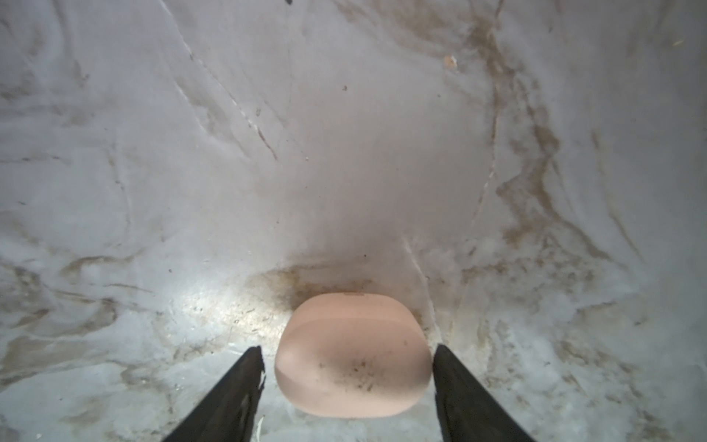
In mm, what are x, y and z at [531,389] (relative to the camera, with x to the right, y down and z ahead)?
(91, 80, 123)

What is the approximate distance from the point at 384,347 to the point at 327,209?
5.4 cm

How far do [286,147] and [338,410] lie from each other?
94mm

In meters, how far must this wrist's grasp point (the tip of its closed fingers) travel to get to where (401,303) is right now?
0.034

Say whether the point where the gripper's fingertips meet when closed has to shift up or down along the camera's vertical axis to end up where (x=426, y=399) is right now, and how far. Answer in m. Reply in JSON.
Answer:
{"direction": "down", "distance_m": 0.034}

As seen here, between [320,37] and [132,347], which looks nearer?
[320,37]

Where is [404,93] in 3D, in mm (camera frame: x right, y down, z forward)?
(22, -47, 98)

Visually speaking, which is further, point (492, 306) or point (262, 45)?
point (492, 306)

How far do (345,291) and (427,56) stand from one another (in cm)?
9.7

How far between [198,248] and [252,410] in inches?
2.50

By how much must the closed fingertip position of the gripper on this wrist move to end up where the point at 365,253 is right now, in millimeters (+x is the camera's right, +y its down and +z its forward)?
(8, -36, 15)

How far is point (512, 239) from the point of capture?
0.109 meters

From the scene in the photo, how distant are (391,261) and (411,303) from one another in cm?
2.1

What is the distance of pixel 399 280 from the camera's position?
0.365 feet

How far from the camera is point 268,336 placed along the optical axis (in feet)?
0.380

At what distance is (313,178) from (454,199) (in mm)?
61

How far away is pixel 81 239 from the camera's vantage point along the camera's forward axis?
0.107 metres

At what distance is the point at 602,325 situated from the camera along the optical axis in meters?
0.117

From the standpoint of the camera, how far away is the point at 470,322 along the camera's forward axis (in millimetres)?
116

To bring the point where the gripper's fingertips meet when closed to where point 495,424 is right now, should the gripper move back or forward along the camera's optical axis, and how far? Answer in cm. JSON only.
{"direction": "back", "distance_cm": 3.5}

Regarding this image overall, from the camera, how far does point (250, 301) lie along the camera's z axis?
0.113 meters

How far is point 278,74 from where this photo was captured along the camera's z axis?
9.6 centimetres

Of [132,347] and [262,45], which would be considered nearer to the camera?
[262,45]

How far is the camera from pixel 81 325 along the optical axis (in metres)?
0.114

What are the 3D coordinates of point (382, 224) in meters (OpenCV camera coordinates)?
(0.015, 0.002, 0.107)
